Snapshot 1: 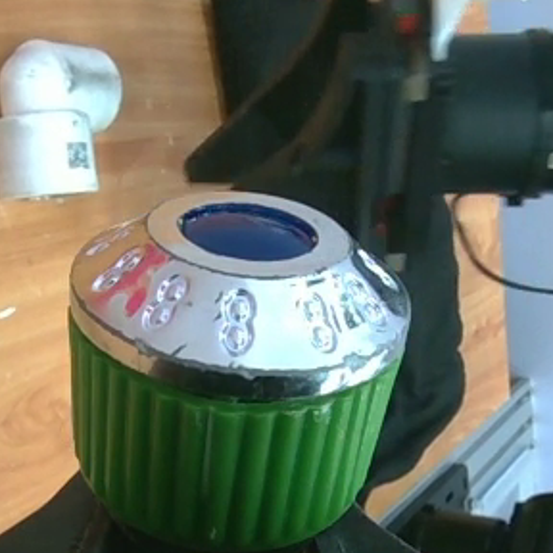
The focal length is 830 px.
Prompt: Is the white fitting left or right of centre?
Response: left

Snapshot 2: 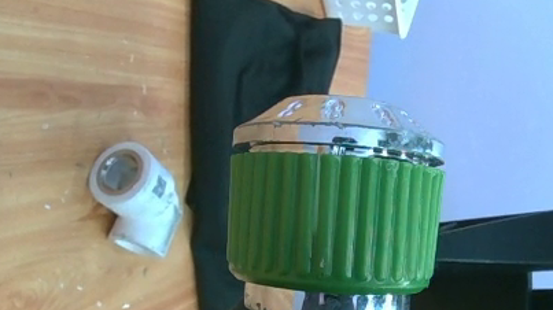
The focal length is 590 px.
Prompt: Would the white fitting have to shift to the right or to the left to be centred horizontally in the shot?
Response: right

